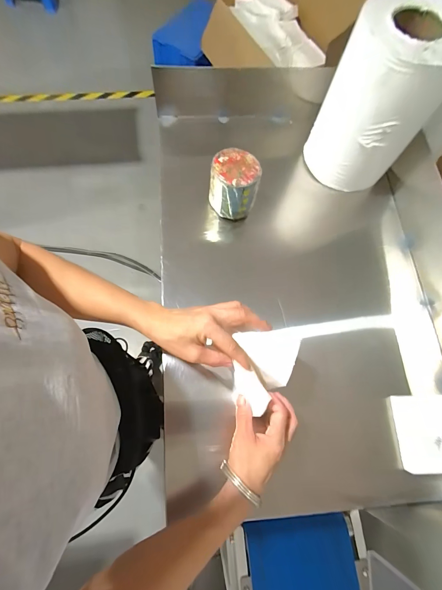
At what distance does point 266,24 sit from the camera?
1.678 m

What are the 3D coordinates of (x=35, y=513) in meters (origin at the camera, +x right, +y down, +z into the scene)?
(-0.127, 0.150, 0.168)

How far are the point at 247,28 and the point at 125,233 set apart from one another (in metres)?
1.268

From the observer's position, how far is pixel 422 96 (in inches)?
18.45

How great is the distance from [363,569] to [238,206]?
618 mm

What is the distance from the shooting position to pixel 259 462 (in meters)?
0.320

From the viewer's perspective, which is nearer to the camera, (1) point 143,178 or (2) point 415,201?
(2) point 415,201

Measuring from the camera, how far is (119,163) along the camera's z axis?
1.818 meters

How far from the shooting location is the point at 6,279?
222 mm

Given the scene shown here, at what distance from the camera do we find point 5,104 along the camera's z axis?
6.341ft

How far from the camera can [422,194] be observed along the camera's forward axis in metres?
0.618

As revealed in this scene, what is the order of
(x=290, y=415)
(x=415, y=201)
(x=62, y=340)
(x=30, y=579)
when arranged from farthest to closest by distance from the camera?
(x=415, y=201), (x=290, y=415), (x=62, y=340), (x=30, y=579)

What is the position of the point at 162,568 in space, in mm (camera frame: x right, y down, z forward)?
(-62, 284, 253)

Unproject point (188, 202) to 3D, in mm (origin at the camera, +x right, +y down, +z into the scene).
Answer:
(-101, -265, 860)

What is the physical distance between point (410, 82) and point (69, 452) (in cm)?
62.2

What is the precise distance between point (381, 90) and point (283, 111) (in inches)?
11.03

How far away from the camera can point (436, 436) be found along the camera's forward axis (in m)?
0.437

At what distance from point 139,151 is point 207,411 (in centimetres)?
163.7

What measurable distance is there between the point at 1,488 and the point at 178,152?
781 mm

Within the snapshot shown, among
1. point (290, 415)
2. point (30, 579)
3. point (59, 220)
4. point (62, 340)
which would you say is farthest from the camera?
point (59, 220)

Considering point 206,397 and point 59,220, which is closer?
point 206,397

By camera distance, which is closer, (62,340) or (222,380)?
(62,340)

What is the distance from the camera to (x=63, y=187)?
1.714 meters
